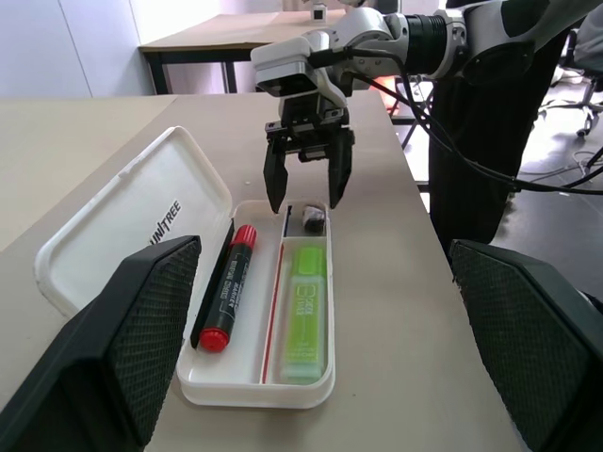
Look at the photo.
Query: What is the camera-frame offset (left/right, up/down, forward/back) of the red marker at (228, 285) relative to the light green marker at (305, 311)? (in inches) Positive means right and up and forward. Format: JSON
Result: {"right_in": -2, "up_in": 1, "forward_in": 1}
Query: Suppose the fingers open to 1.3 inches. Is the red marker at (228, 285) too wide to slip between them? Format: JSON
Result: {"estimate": false}
